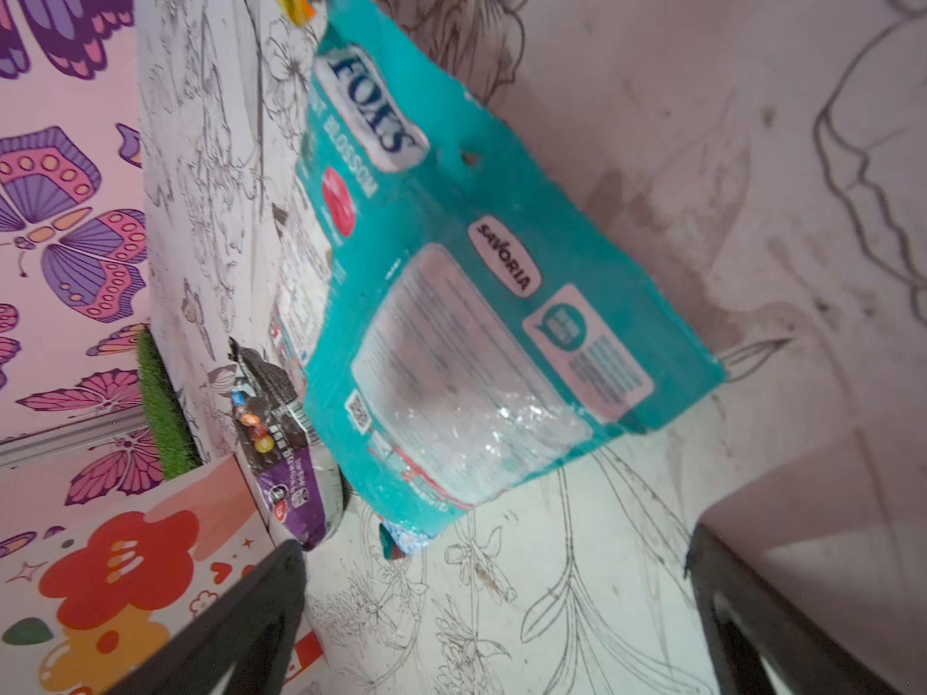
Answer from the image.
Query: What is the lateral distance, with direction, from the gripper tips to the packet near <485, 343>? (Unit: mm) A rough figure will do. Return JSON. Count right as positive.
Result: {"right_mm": -4}
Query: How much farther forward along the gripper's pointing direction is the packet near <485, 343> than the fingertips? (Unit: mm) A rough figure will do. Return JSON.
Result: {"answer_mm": 22}
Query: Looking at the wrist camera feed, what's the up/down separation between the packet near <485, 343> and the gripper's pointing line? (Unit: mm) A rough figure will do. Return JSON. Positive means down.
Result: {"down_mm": -45}
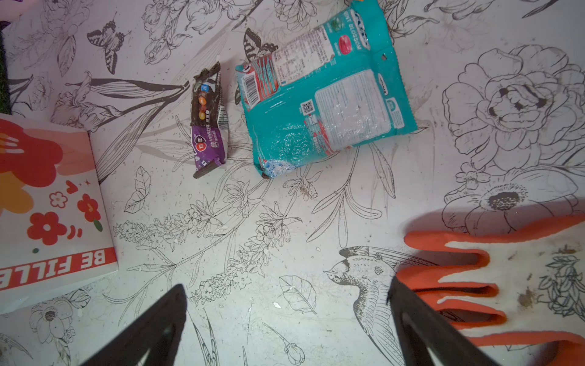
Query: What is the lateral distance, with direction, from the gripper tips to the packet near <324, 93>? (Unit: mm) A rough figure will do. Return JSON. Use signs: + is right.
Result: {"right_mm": 34}
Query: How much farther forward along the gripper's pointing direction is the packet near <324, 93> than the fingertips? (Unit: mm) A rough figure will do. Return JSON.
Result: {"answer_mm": 154}
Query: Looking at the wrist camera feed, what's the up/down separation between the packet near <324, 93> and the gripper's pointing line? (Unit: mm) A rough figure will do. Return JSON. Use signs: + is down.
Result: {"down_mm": -68}
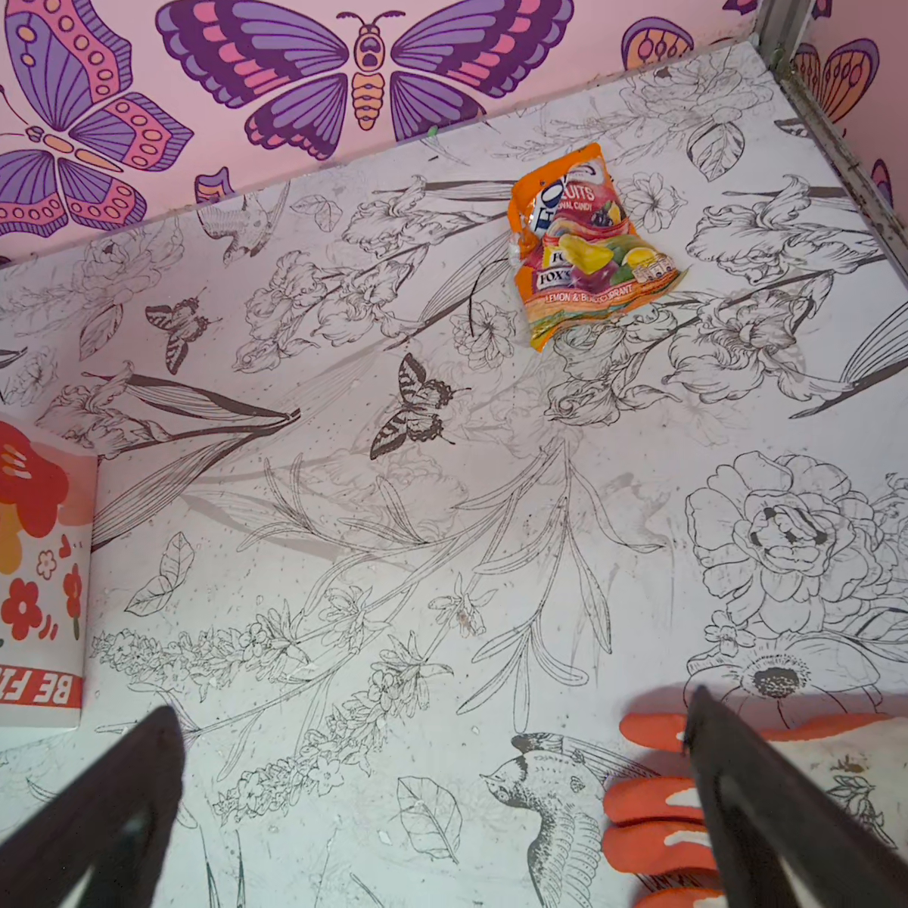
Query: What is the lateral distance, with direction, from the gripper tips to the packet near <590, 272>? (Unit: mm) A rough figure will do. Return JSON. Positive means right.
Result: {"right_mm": 113}
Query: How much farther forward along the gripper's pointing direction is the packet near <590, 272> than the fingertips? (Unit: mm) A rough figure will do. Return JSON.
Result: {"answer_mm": 330}
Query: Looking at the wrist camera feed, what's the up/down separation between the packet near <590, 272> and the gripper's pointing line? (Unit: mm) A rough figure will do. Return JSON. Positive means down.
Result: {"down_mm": -26}
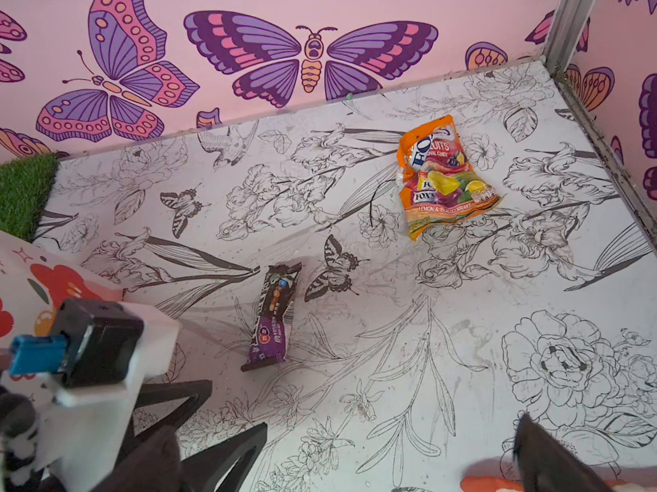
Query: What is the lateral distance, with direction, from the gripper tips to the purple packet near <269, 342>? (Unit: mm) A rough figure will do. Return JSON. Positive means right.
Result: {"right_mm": -85}
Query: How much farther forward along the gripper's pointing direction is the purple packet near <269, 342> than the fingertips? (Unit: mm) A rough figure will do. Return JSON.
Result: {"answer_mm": 225}
